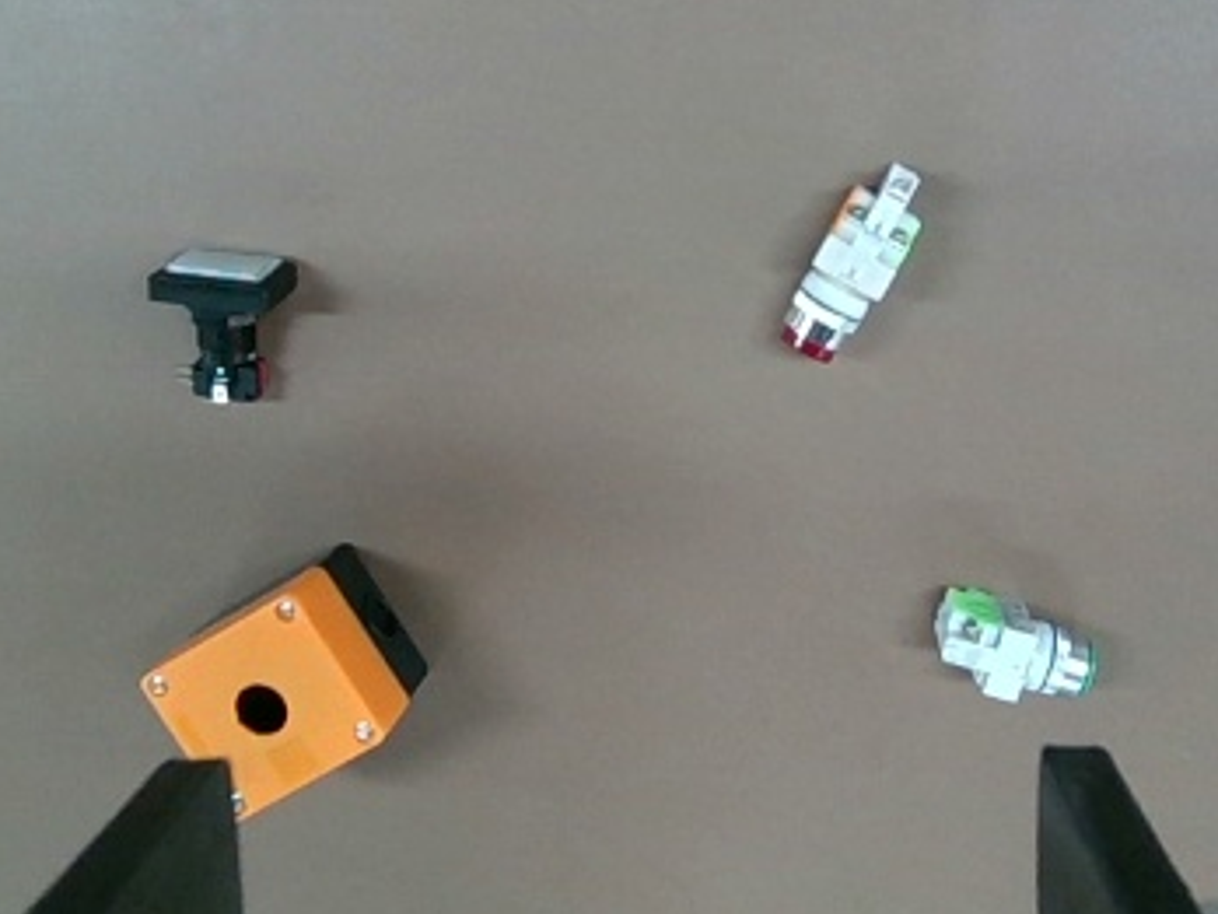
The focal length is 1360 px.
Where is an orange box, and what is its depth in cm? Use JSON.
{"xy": [295, 684], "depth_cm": 53.4}
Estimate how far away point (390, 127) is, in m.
0.56
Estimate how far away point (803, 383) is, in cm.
56.6
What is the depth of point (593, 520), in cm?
58.3
